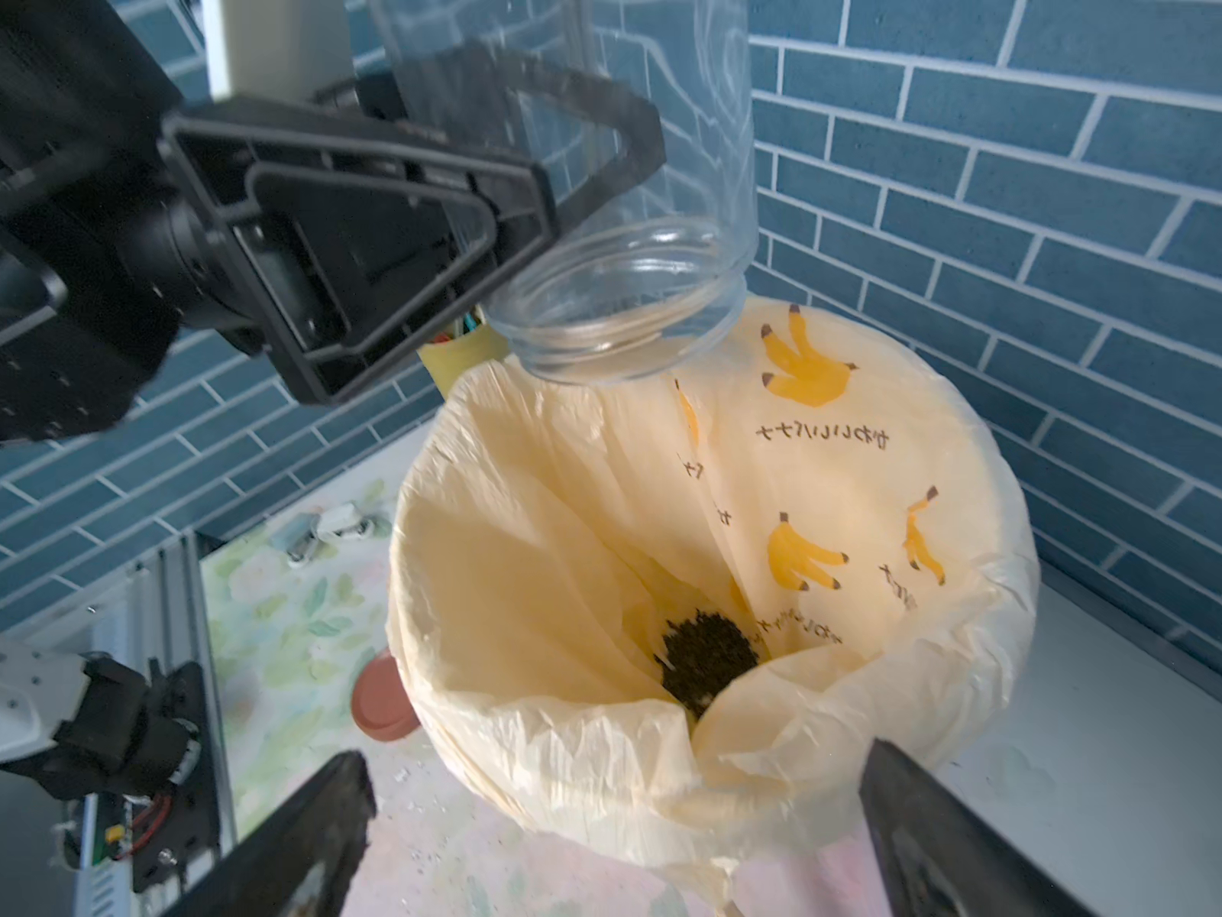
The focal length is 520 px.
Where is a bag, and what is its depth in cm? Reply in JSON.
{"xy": [784, 488], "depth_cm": 33.7}
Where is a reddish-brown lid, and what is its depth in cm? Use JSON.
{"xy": [382, 708], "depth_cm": 49.3}
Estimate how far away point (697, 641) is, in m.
0.420
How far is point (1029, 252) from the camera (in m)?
0.377
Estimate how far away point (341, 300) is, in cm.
12.6
